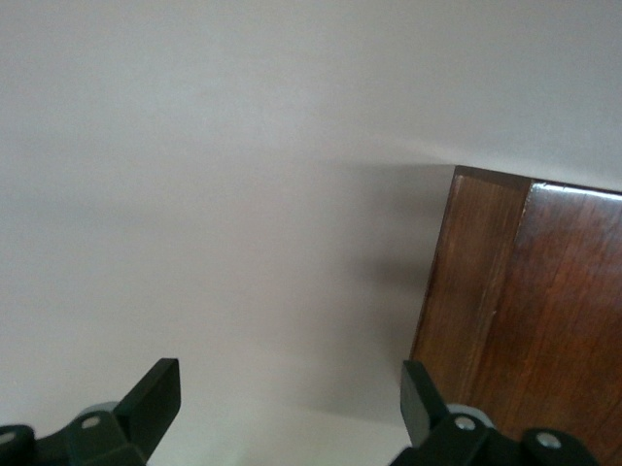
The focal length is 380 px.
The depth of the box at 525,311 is twelve inches.
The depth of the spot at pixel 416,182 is twenty inches.
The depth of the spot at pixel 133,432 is four inches.
